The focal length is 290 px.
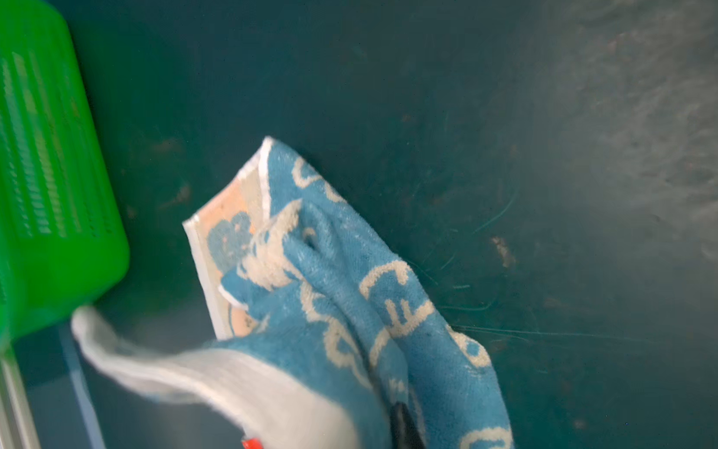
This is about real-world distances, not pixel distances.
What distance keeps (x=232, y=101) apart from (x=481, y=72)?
0.175m

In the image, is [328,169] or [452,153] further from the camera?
[328,169]

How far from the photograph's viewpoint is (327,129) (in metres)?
0.182

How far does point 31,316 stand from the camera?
0.772 ft

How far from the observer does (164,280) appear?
0.289 metres

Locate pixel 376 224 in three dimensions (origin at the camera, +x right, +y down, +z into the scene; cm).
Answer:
(1.0, 0.1, 16.8)

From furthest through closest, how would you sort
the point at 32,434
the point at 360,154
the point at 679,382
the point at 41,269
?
the point at 32,434, the point at 41,269, the point at 360,154, the point at 679,382

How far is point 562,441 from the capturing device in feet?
0.408

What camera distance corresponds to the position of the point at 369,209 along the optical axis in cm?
17.0

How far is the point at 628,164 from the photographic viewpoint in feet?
0.369

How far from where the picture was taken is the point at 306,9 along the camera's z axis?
186mm

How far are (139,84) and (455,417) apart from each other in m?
0.364

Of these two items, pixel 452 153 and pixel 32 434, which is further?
pixel 32 434

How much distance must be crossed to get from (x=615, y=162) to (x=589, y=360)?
7.7 cm

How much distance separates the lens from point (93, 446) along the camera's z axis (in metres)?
0.399

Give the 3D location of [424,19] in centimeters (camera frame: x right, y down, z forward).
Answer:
(3.2, -9.4, 15.0)

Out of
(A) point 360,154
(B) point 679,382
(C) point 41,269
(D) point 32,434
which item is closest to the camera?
(B) point 679,382

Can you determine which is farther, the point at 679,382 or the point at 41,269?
the point at 41,269

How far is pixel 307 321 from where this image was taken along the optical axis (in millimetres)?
110

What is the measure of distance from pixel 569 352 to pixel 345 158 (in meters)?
0.144

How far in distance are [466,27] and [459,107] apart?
33 millimetres

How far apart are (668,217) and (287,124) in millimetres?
195

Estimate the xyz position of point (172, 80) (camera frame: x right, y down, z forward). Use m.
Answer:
(-0.161, -0.115, 0.261)
